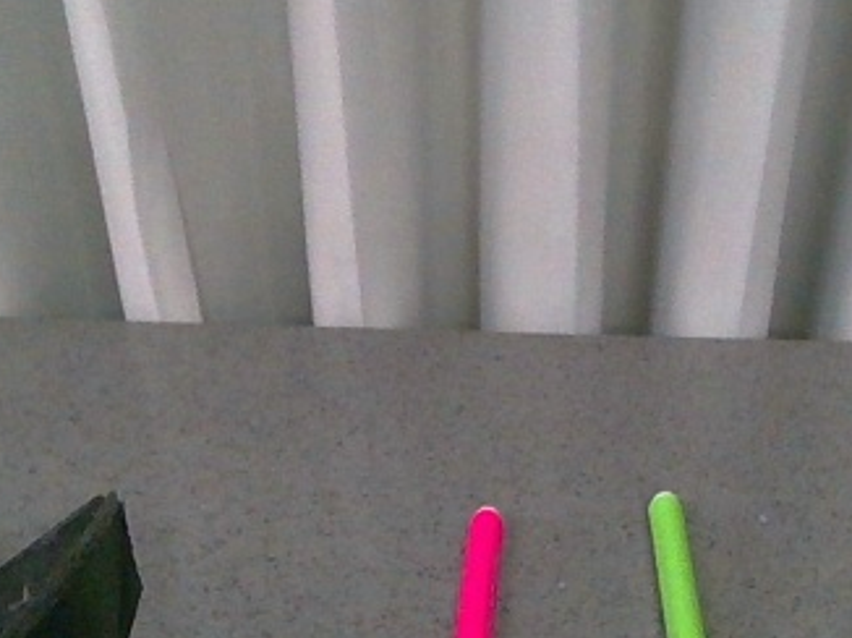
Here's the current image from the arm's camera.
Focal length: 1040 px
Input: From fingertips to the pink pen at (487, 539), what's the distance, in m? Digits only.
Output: 0.378
